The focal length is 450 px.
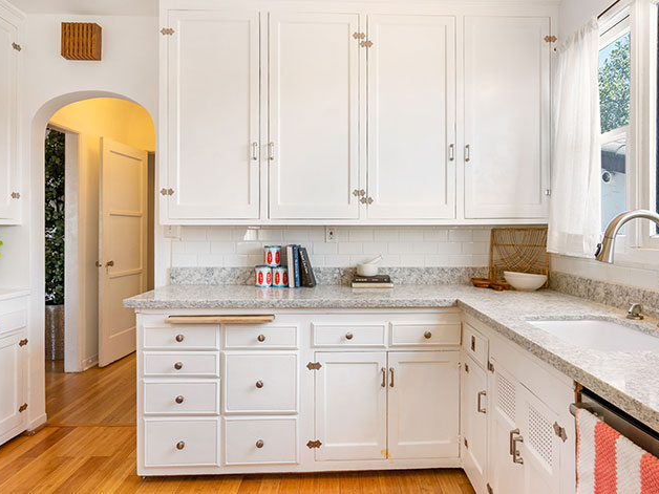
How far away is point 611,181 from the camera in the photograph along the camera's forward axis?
2.10 meters

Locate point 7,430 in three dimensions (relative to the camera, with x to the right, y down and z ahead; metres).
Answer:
(-1.84, 1.06, 2.64)

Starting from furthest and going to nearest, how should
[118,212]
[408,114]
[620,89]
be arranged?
[118,212]
[408,114]
[620,89]

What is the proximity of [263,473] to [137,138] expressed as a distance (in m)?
3.99

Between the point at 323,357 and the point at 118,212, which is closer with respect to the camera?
the point at 323,357

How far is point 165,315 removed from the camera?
222 centimetres

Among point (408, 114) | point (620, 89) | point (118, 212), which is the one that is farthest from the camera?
point (118, 212)

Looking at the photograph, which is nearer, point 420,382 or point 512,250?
point 420,382

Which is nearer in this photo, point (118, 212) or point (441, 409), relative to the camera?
point (441, 409)

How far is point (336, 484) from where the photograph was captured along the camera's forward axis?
221 cm

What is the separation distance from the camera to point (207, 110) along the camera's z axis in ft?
8.20

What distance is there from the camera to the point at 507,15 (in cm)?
248

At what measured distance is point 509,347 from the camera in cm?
165

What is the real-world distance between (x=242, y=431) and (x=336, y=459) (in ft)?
1.60

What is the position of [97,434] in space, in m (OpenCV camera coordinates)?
(-1.42, 1.16, 2.81)

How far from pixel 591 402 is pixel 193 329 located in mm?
1722

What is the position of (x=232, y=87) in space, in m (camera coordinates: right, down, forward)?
(-0.53, -0.88, 2.50)

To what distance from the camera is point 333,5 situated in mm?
2469

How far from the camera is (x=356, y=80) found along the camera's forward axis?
97.4 inches

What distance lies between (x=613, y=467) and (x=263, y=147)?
6.91ft

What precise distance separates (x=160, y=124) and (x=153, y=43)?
689 millimetres

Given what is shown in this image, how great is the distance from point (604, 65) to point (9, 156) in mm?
3357

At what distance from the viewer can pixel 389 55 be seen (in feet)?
8.13
